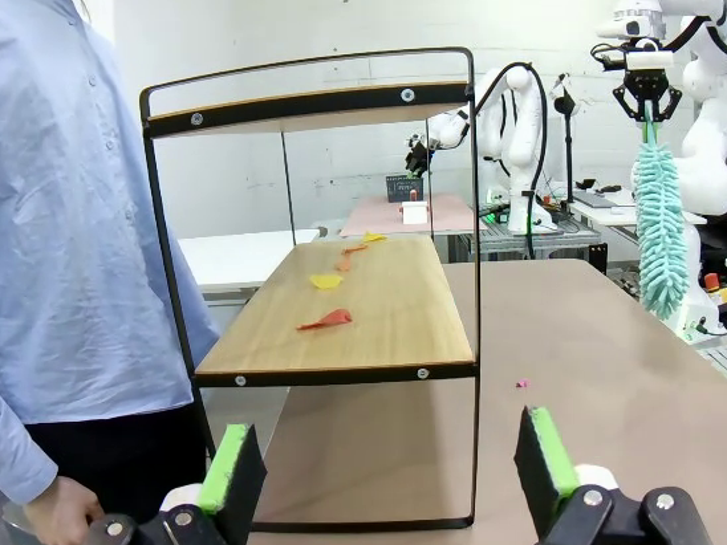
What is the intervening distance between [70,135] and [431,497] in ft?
1.639

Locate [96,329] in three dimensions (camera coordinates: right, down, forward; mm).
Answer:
(-272, 57, 436)

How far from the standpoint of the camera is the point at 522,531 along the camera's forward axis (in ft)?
1.138

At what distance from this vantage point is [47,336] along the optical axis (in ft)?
1.282

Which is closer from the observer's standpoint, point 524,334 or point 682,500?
point 682,500

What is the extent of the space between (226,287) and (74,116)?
0.736 m

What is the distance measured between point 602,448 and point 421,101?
39.3cm

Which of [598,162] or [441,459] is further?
[598,162]

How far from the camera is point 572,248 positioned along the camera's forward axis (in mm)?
2045

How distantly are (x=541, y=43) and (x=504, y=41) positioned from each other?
30.7 centimetres

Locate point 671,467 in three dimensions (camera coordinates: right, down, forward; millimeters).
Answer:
(310, 192, 382)

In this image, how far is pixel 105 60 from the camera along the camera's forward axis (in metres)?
0.517

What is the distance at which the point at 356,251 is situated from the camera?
62.6 cm

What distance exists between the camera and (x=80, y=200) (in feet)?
1.395

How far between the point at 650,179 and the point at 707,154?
12.48 inches

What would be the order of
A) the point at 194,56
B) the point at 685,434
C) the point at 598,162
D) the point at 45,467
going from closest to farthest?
the point at 45,467 → the point at 685,434 → the point at 194,56 → the point at 598,162

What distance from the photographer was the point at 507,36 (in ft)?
10.742

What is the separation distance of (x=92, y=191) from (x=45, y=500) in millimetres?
316

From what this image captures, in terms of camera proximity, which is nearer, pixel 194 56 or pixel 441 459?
pixel 441 459

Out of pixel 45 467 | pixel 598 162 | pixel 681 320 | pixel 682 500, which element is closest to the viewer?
pixel 682 500

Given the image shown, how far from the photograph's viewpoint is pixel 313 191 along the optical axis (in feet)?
11.852

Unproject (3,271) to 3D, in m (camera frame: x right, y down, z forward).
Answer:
(-0.337, -0.003, 0.361)

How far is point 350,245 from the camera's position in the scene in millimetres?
661
